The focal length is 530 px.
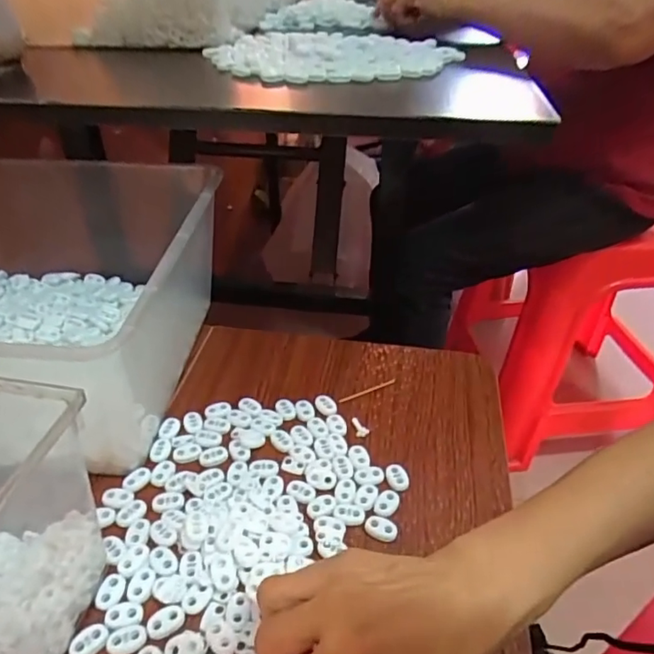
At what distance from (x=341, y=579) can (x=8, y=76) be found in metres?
0.566

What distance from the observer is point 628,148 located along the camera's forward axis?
0.760m

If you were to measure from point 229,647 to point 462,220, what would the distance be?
2.294ft

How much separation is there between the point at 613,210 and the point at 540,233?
112 millimetres

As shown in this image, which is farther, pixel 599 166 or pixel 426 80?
pixel 599 166

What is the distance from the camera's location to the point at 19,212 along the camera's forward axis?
605 millimetres

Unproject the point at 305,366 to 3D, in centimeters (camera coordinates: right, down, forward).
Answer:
(-2.1, 4.0, 52.7)

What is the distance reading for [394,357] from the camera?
53.1 cm

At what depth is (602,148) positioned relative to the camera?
2.471ft

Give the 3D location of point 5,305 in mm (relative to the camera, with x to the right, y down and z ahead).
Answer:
(-331, -22, 545)

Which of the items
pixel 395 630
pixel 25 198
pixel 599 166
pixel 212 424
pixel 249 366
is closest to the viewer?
pixel 395 630

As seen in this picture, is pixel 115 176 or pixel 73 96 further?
pixel 73 96

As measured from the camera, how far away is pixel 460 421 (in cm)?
44.9

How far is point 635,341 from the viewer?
1261 millimetres

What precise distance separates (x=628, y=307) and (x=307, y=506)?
3.644ft

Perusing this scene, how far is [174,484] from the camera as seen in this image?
391 mm

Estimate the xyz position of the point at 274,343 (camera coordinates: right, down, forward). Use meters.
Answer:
(-0.053, 0.017, 0.535)

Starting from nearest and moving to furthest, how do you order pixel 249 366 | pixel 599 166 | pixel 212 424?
pixel 212 424 → pixel 249 366 → pixel 599 166

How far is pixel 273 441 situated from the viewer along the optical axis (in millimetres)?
429

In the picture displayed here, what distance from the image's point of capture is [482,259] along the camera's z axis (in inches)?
32.59

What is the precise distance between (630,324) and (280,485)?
1.131 meters

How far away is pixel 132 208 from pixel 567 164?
582mm

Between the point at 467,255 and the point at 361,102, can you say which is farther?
the point at 467,255
